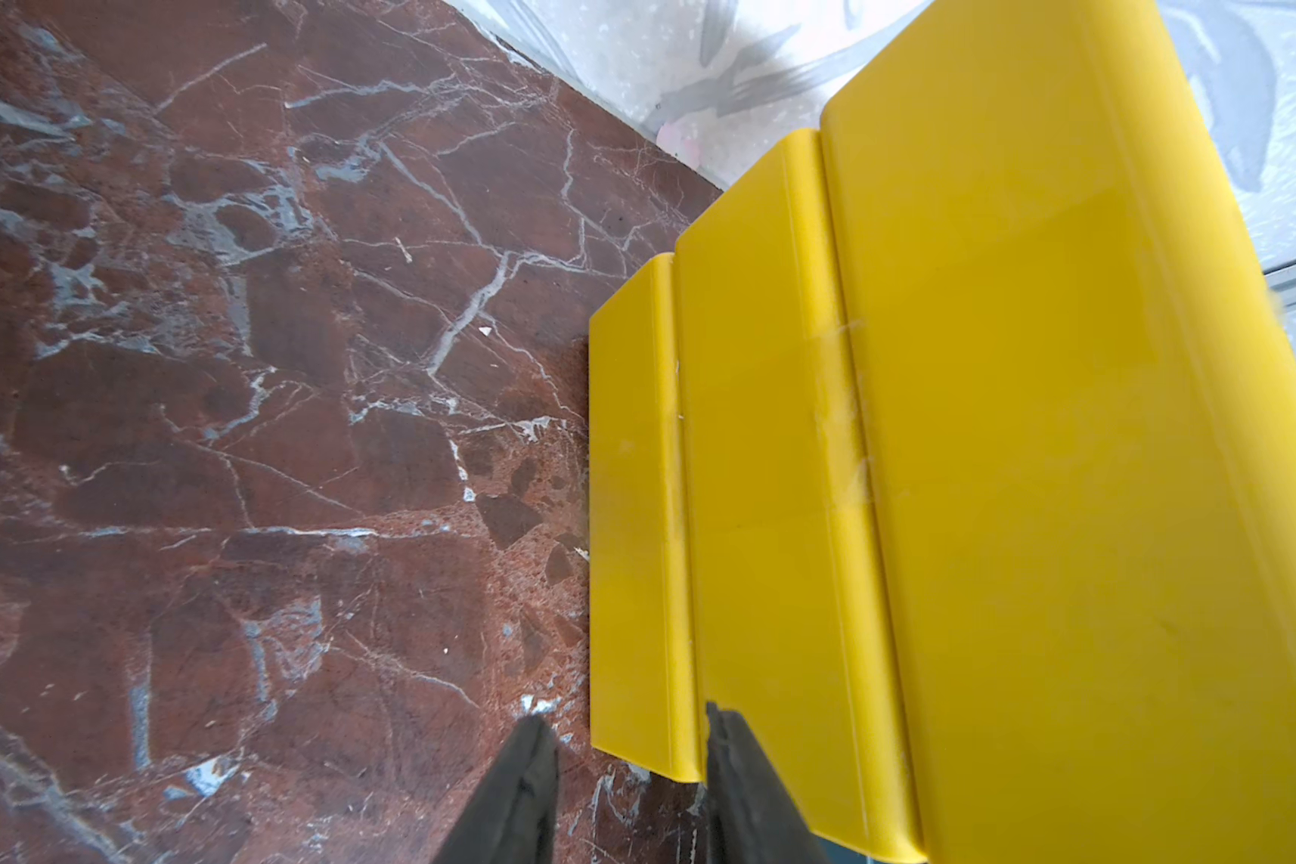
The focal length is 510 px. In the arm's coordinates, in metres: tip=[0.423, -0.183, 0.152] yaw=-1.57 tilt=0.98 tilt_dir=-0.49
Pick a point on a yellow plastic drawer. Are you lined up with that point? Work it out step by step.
Yellow plastic drawer: at (792, 634)
Spot straight below the gripper: (428, 692)
Error right in the picture ~ 0.063 m
Error up in the picture ~ 0.019 m
Picture right, in the arm's axes = (cos(yaw), sin(yaw)) = (cos(-1.57), sin(-1.57)) = (0.001, -1.000)
Picture up, in the arm's axes = (-sin(yaw), cos(yaw)) = (1.000, 0.001)
Move = error right * picture right + error up * picture up = 0.063 * (0.001, -1.000) + 0.019 * (1.000, 0.001) = (0.019, -0.063) m
Target = tip + move = (0.423, -0.183) + (0.019, -0.063) = (0.442, -0.246) m
Distance to move = sqrt(0.019**2 + (-0.063)**2) = 0.066 m
Lined up (within 0.02 m)? 0.066 >= 0.02, so no
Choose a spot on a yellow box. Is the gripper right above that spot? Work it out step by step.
Yellow box: at (641, 672)
Spot straight below the gripper: (428, 692)
Error right in the picture ~ 0.066 m
Error up in the picture ~ 0.007 m
Picture right, in the arm's axes = (cos(yaw), sin(yaw)) = (cos(-1.57), sin(-1.57)) = (0.001, -1.000)
Picture up, in the arm's axes = (-sin(yaw), cos(yaw)) = (1.000, 0.001)
Move = error right * picture right + error up * picture up = 0.066 * (0.001, -1.000) + 0.007 * (1.000, 0.001) = (0.007, -0.066) m
Target = tip + move = (0.423, -0.183) + (0.007, -0.066) = (0.430, -0.249) m
Distance to move = sqrt(0.007**2 + (-0.066)**2) = 0.066 m
Lined up (within 0.02 m)? 0.066 >= 0.02, so no
